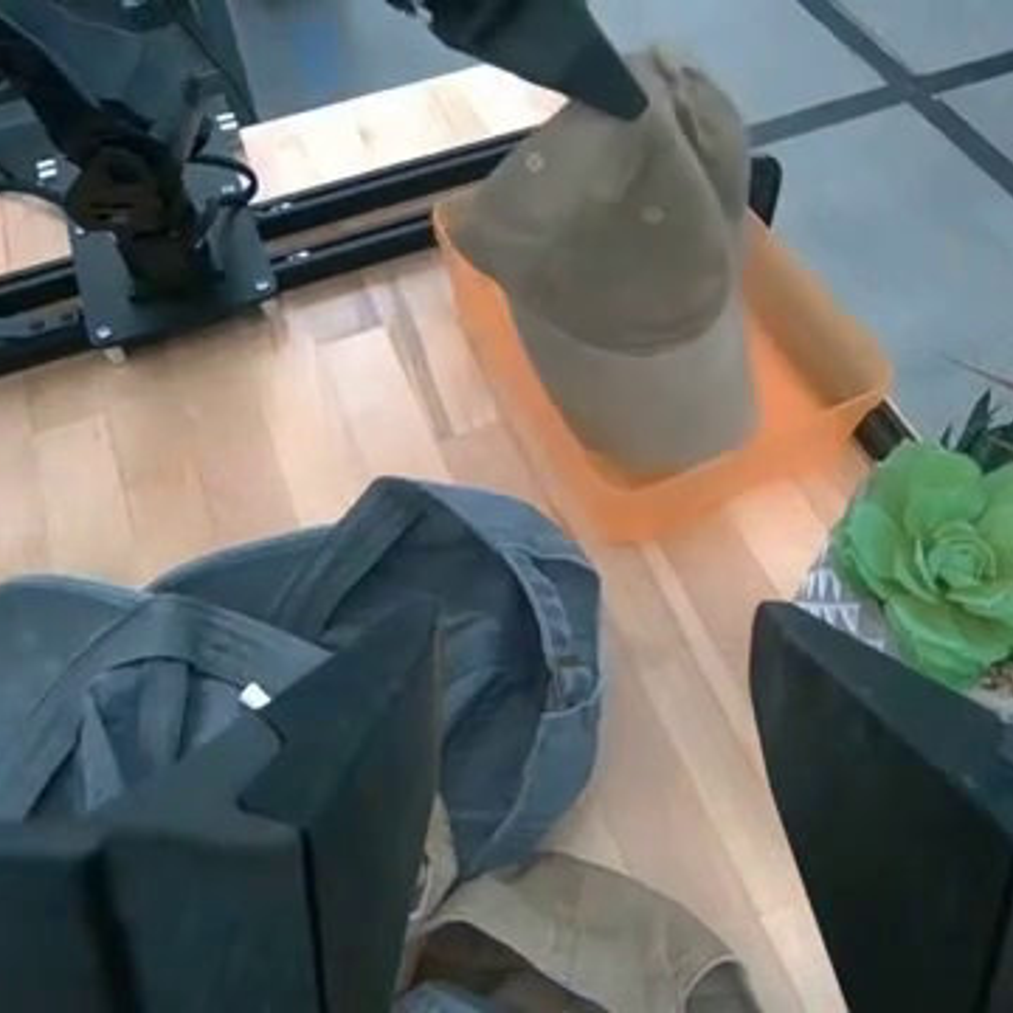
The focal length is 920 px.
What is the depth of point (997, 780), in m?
0.063
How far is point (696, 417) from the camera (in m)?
0.530
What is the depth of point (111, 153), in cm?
51.2
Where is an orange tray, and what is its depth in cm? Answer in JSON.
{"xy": [814, 350], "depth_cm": 56.1}
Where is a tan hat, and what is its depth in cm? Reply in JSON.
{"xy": [603, 220], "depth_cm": 46.1}
